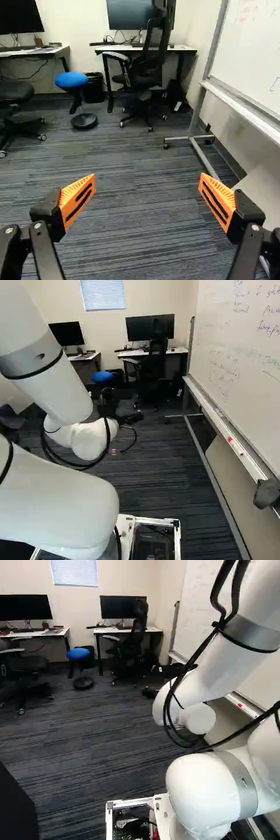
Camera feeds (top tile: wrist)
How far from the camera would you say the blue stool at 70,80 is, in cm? 138.6 cm.
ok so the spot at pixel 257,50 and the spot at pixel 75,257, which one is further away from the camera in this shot The spot at pixel 75,257.
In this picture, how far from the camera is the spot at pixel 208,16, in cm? 152.4 cm.
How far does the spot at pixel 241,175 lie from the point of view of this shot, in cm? 113.3 cm.
